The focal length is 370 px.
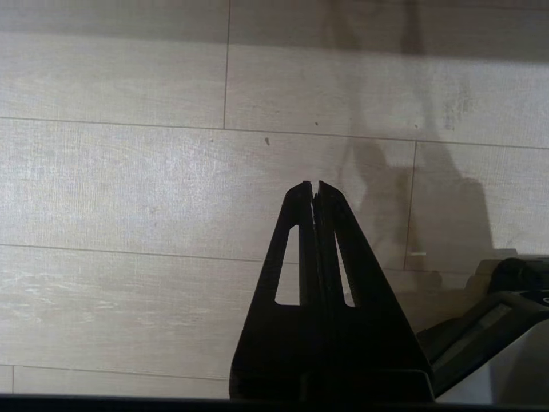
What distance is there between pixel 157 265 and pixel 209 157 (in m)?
0.185

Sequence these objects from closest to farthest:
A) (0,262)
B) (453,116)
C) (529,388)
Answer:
(529,388)
(453,116)
(0,262)

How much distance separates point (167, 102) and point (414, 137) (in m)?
0.369

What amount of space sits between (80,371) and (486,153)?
28.16 inches

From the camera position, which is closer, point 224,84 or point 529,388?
point 529,388

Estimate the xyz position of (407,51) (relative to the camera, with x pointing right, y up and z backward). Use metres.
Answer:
(0.194, 0.225, -0.537)

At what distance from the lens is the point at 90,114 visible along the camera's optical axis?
0.562 metres

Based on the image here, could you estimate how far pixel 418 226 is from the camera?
55.8 centimetres

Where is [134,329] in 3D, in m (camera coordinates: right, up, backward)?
(-0.219, -0.195, -0.586)

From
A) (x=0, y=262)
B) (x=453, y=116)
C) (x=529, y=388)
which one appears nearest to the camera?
(x=529, y=388)

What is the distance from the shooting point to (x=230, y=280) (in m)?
0.574

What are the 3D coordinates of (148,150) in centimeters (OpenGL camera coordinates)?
(-18.8, 8.4, -56.4)

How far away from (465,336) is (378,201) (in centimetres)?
23.5

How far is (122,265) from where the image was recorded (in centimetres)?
57.9

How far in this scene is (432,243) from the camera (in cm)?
55.9

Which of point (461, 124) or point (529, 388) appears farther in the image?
point (461, 124)

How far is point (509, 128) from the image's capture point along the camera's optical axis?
1.772ft

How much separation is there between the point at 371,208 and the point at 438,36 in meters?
0.264

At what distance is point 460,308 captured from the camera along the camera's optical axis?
1.854ft

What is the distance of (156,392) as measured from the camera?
1.941 feet

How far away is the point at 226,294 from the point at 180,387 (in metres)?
0.170

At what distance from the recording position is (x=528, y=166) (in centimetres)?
54.4
